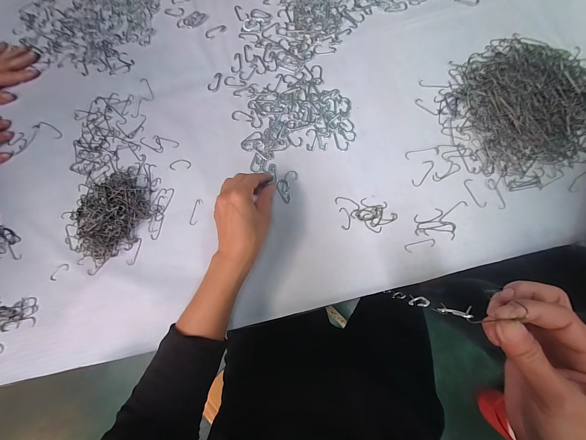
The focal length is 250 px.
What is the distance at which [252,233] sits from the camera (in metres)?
0.289

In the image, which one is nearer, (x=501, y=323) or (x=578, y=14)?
(x=501, y=323)

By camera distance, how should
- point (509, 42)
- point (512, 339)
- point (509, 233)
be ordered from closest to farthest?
point (512, 339)
point (509, 233)
point (509, 42)

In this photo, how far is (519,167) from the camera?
0.346 metres

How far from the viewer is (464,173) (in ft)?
1.155

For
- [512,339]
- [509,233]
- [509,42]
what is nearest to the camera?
[512,339]

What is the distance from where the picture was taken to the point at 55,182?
0.392 metres

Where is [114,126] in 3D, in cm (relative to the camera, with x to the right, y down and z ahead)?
(-29.3, -15.4, 40.6)

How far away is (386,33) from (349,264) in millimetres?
372

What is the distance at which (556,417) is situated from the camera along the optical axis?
0.151 meters

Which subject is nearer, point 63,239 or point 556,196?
point 556,196

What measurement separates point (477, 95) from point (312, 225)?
0.308 m

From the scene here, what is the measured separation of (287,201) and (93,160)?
0.322m

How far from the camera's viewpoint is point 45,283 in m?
0.367

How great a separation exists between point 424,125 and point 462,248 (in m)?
0.186

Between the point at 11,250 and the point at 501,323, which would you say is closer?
the point at 501,323

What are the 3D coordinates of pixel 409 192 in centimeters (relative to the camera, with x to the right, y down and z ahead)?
(16.7, -3.9, 35.5)

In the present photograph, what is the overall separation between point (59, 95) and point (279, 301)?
50.4cm

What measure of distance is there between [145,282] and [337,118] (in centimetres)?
37.5

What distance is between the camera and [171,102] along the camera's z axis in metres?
0.406

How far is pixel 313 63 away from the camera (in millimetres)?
398

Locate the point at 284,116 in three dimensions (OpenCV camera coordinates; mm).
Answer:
(-13, -161, 387)

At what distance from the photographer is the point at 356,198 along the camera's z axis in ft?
1.178
